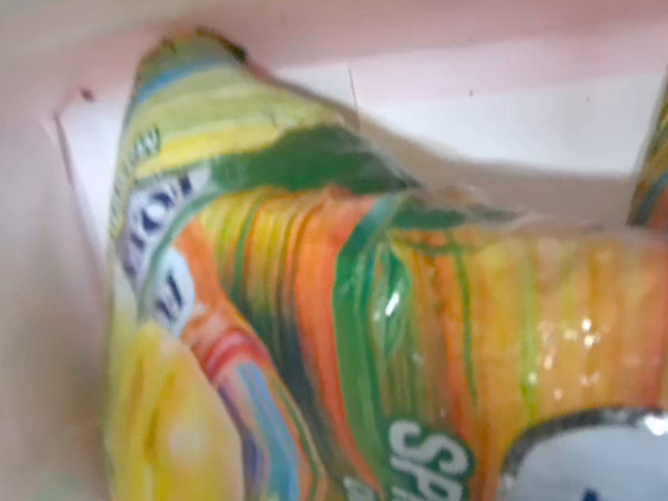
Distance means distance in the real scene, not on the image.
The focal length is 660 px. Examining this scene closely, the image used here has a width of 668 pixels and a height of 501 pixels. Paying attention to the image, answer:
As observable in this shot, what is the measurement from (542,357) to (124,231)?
88 millimetres

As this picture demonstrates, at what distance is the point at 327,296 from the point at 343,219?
0.036 ft

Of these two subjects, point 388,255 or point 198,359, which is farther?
point 198,359

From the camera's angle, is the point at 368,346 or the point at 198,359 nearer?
the point at 368,346

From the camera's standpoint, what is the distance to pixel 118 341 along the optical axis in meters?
0.139

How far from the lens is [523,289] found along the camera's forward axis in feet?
0.265

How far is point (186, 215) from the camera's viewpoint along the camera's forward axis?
0.125 meters

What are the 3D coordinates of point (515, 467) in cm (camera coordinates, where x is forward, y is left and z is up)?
(8.2, -2.3, -2.6)

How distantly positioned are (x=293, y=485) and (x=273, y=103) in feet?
0.226

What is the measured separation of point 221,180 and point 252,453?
0.148ft

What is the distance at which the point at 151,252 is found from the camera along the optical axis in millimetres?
129

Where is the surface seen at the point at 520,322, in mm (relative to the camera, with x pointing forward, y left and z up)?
(81, -24, -9)

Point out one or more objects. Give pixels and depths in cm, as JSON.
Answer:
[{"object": "green packet", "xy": [409, 360], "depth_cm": 8.9}]

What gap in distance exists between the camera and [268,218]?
11.2 cm

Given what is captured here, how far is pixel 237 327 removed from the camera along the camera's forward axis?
11.5cm

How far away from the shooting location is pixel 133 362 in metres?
0.133

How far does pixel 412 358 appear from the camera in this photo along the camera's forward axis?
0.291 feet
